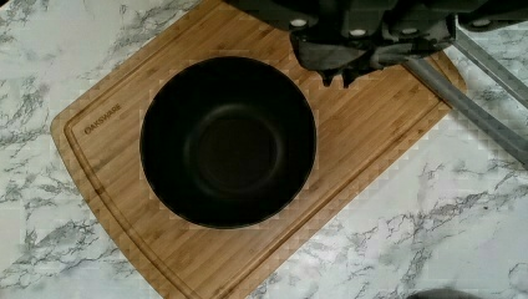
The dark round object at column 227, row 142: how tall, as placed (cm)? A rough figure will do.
8 centimeters
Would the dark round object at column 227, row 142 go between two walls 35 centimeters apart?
Yes
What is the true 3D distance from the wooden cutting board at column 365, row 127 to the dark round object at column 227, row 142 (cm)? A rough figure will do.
16 centimeters
